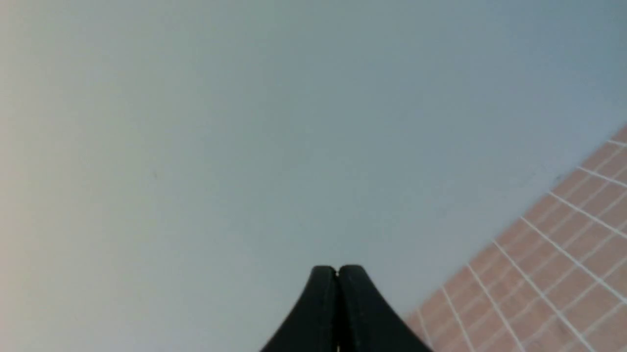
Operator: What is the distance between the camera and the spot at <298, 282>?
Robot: In camera coordinates, the spot at <298, 282> has a depth of 56.9 cm.
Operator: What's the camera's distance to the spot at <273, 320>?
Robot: The range from the camera to the spot at <273, 320> is 58.2 cm.
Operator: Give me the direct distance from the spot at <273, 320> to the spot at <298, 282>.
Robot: The actual distance between the spot at <273, 320> and the spot at <298, 282> is close to 6.4 cm.
